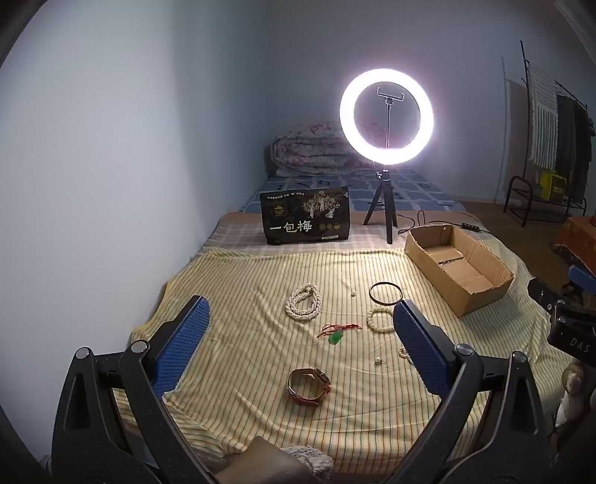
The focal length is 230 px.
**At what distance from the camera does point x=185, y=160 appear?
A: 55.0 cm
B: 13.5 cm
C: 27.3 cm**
A

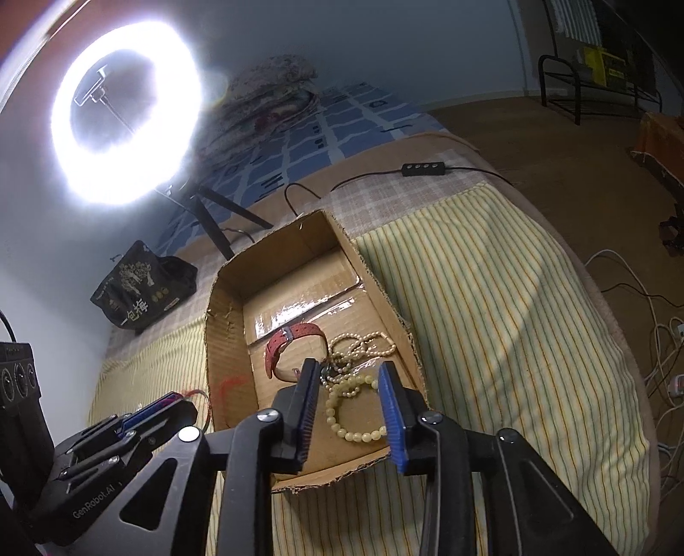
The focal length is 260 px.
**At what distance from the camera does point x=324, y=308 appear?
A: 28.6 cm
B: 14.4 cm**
A

